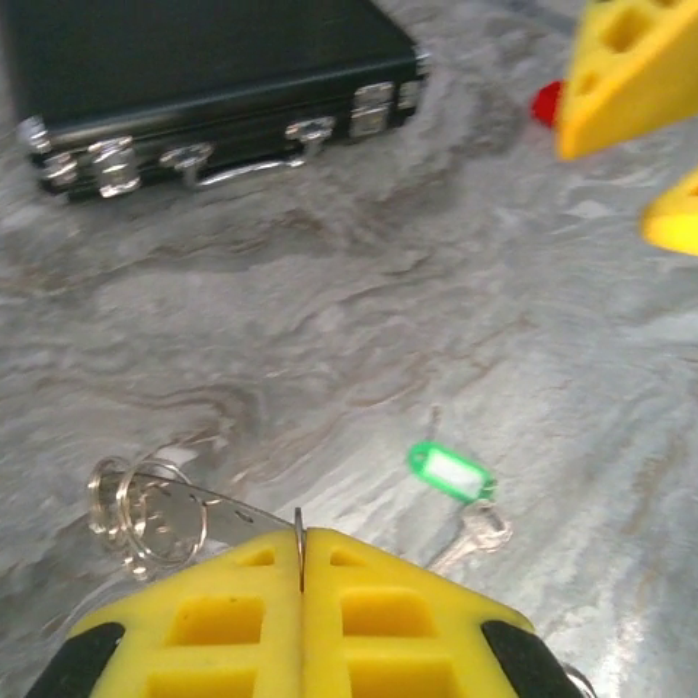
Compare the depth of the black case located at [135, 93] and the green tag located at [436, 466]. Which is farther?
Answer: The black case.
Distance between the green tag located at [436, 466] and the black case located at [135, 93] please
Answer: It's about 30.3cm.
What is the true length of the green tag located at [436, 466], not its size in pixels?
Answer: Roughly 4.9cm.
